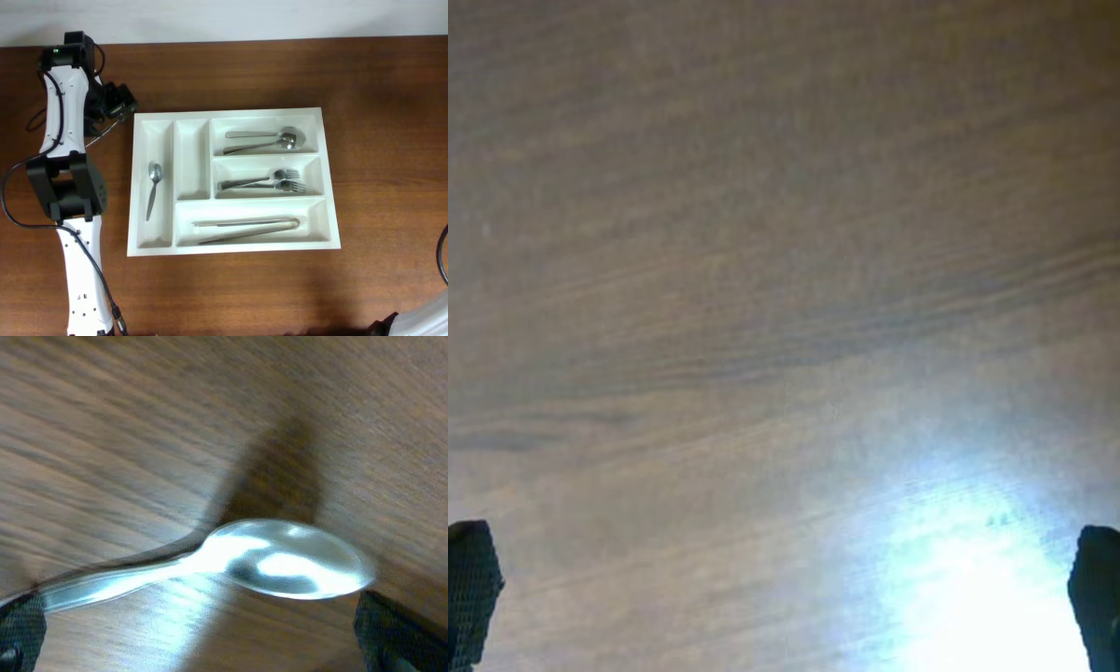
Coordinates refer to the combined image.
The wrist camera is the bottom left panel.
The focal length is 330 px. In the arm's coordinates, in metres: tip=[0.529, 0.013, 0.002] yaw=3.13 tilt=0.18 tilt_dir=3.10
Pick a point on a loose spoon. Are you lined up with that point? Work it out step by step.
Loose spoon: pixel (284, 559)
Where the gripper would land: (191, 583)
Error right in the picture ≈ 0.027 m
Error up in the picture ≈ 0.011 m
Picture right, in the arm's axes = (cos(yaw), sin(yaw)) = (cos(3.13), sin(3.13)) = (-1.000, 0.012)
Picture up, in the arm's axes = (-sin(yaw), cos(yaw)) = (-0.012, -1.000)
Move = error right × picture right + error up × picture up = 0.027 × (-1.000, 0.012) + 0.011 × (-0.012, -1.000) = (-0.027, -0.011) m
Goal = tip + move = (0.529, 0.013) + (-0.027, -0.011) = (0.502, 0.002) m
Length of the move = √((-0.027)² + (-0.011)²) = 0.029 m
Lined up (within 0.02 m)? 0.029 ≥ 0.02, so no
